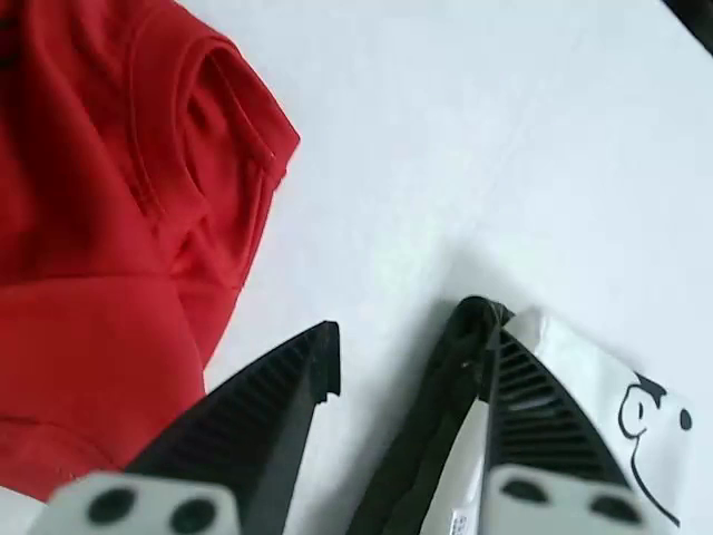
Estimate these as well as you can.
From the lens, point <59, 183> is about 18.0 centimeters away.
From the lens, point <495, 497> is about 7.3 centimeters away.
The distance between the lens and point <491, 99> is 27.1 centimeters.
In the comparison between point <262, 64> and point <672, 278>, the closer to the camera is point <262, 64>.
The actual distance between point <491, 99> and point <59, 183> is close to 20.8 centimeters.
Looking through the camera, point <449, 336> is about 24.8 centimeters away.
